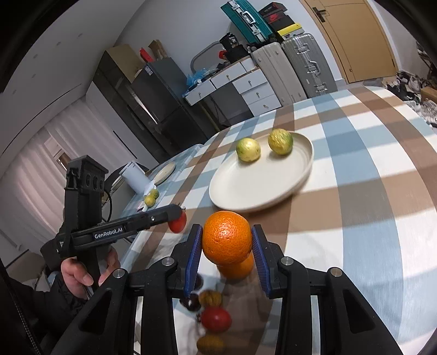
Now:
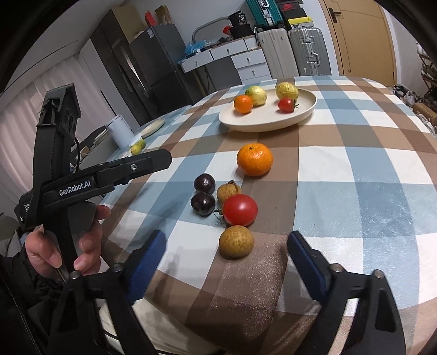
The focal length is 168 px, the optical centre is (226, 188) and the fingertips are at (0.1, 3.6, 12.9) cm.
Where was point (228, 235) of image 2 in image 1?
[202, 344]
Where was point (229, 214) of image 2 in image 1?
[207, 322]
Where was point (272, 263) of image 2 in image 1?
out of view
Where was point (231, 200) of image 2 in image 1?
[208, 311]
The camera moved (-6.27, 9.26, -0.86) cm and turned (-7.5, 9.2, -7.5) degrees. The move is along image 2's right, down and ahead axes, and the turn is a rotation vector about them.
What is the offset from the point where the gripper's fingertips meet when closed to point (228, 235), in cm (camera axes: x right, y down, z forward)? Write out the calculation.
Match in image 1: (202, 344)
Lens distortion: too large to triangulate
Estimated depth ≈ 12.9 cm
Right of the camera = (x − centre x) × depth / focal length = (228 − 226) × 12.9 / 168 = 0.2 cm
Down from the camera = (y − centre y) × depth / focal length = (235 − 188) × 12.9 / 168 = 3.6 cm
From the fingertips = (right, down, depth) − fingertips = (0.2, 3.6, 12.9) − (0.1, 3.6, 12.9) = (0.1, 0.0, 0.0) cm
Would closing now pinch that exact spot? yes
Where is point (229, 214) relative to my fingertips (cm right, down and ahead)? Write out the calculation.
Match in image 1: (207, 322)
Lens distortion: too large to triangulate
Estimated depth ≈ 14.7 cm
Right of the camera = (x − centre x) × depth / focal length = (229 − 226) × 14.7 / 168 = 0.3 cm
Down from the camera = (y − centre y) × depth / focal length = (214 − 188) × 14.7 / 168 = 2.3 cm
From the fingertips = (right, down, depth) − fingertips = (0.3, 2.3, 14.7) − (0.1, 3.6, 12.9) = (0.2, -1.3, 1.8) cm
Would closing now pinch that exact spot? no
